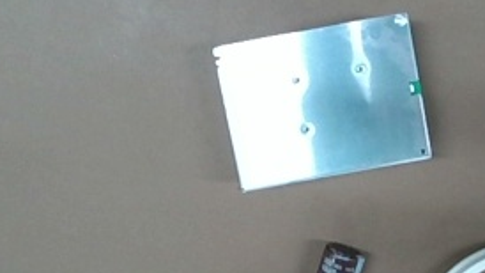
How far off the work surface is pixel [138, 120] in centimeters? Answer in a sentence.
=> It's 0.0 cm up.
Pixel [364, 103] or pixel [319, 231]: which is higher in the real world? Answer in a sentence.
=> It's pixel [364, 103].
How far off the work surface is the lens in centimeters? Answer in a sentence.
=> The camera is at 49.5 cm.
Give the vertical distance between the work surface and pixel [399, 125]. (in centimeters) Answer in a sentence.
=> It's 3.8 cm up.
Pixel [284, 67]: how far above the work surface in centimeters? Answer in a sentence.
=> It's 3.8 cm up.
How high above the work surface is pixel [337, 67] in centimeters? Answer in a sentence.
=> Its height is 3.8 cm.
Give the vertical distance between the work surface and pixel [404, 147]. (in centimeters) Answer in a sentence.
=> It's 3.8 cm up.
